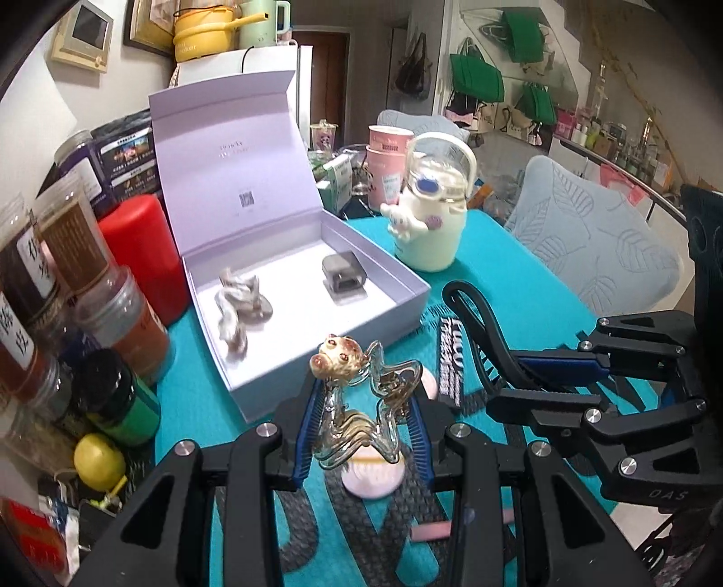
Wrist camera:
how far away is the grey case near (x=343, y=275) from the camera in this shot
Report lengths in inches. I'd estimate 12.8 in.
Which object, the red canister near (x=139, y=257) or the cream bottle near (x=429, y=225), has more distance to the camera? The cream bottle lies farther out.
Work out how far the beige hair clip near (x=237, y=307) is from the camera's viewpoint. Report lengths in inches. 11.3 in.
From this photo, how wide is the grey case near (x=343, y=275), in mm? I'd say 45 mm.
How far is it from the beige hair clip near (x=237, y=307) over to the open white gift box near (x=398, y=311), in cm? Around 17.4 cm, point to point.
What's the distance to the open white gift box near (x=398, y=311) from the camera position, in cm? Roughly 26.8 cm from the viewpoint.
